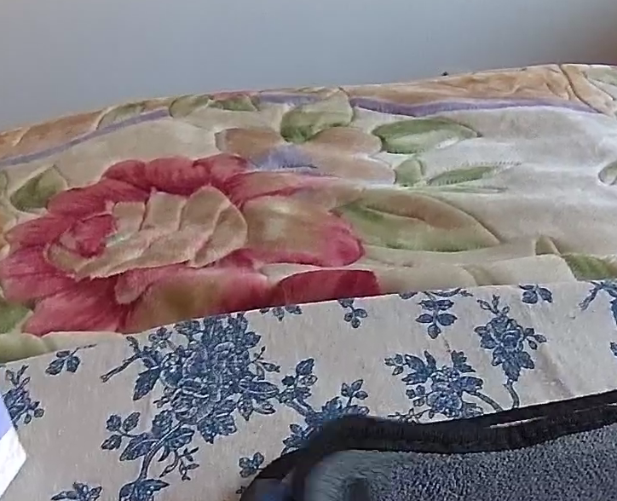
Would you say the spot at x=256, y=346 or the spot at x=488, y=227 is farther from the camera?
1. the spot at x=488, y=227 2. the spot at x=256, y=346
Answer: 1
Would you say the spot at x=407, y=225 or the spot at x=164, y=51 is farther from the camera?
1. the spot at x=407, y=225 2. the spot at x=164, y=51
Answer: 2
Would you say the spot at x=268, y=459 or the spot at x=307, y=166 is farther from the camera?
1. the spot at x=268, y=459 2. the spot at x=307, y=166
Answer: 2
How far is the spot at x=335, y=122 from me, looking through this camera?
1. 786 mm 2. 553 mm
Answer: 2
